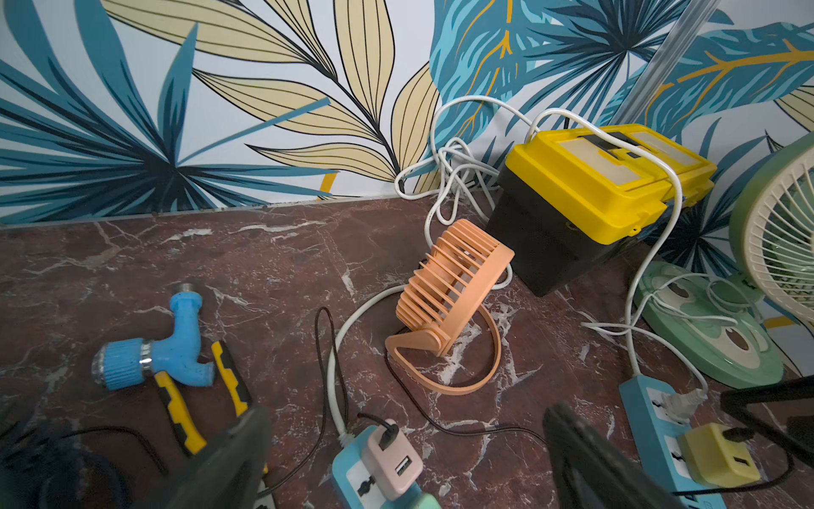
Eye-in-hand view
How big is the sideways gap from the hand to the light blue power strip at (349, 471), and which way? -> Left 4.5 cm.
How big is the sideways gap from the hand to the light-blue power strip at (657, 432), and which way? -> Right 27.1 cm.
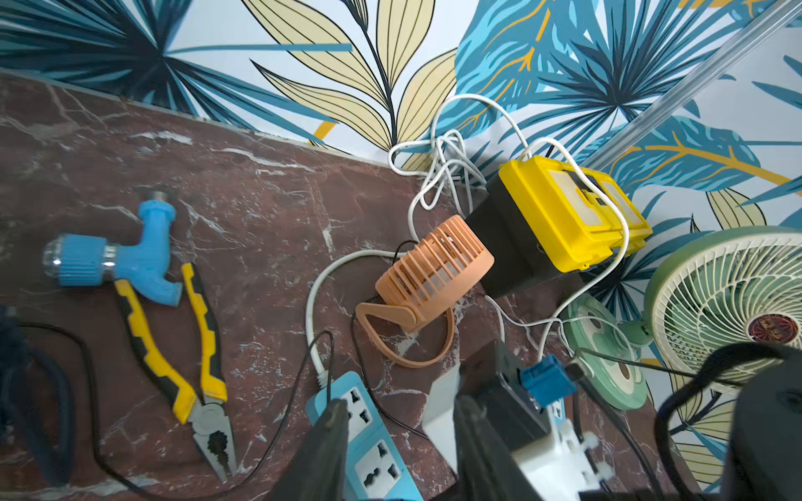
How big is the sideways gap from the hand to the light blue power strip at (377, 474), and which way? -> Left 1.9 cm.
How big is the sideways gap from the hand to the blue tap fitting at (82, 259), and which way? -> Left 24.0 cm.
